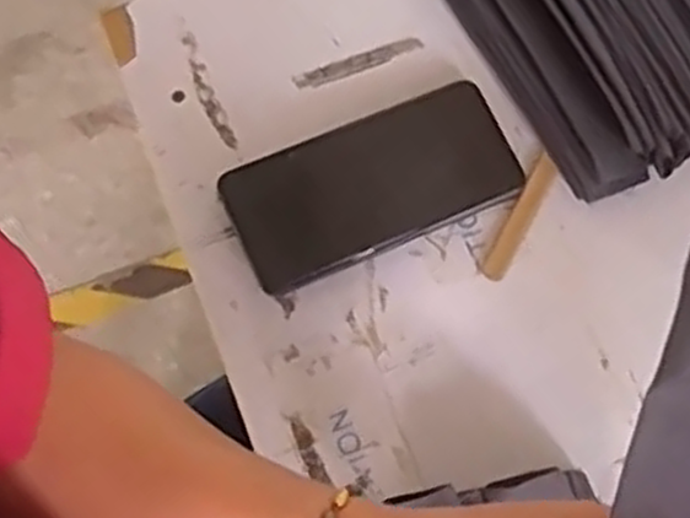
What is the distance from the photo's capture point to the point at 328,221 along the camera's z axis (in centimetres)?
54.0

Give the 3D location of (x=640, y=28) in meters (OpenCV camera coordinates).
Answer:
(0.166, -0.128, 0.530)

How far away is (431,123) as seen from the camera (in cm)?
55.7

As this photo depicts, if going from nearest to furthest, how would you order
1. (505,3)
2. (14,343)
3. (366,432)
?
(14,343) < (366,432) < (505,3)

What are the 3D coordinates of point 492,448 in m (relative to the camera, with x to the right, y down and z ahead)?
(0.080, 0.102, 0.491)

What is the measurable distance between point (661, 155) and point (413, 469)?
0.219 meters

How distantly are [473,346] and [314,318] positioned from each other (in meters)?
0.091

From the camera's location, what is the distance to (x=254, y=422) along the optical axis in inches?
20.29

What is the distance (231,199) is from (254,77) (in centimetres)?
8.5

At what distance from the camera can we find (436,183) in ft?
1.795

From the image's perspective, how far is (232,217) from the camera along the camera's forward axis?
0.542 metres

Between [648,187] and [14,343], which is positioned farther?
[648,187]

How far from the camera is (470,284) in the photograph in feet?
1.760

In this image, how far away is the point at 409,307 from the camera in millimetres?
533

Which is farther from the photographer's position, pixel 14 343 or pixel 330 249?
pixel 330 249

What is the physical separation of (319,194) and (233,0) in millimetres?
139

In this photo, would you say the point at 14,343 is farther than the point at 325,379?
No

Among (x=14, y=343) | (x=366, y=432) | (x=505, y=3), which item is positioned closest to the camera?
(x=14, y=343)

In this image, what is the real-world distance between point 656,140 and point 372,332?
0.189 meters

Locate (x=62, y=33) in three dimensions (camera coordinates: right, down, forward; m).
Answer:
(-0.432, -0.342, 1.479)

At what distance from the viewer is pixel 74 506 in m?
0.360

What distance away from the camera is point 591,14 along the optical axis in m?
0.539

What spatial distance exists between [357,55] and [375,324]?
16.9 centimetres
